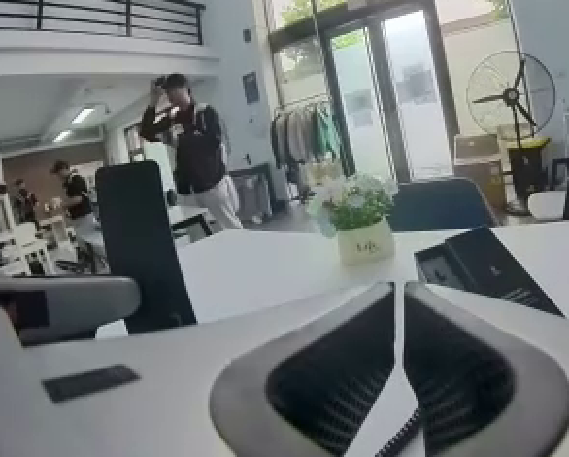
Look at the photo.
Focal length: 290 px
**Which one is less deep in the scene, point (548, 310) or point (228, 261)?**
point (548, 310)

**Camera-to-point (422, 67) range (m)?**
about 2.94 m

**Say whether point (315, 4) sits closer to the lens than point (234, 105) does.**
yes

**distance from camera to point (259, 148) (m)?**
about 4.62 m

**Not the pixel distance, the real one: how far is point (422, 67) from point (234, 105) (m)?**
about 3.06 m

**Say how far point (315, 4) is from point (228, 261). Measure in m.**
about 4.23 m

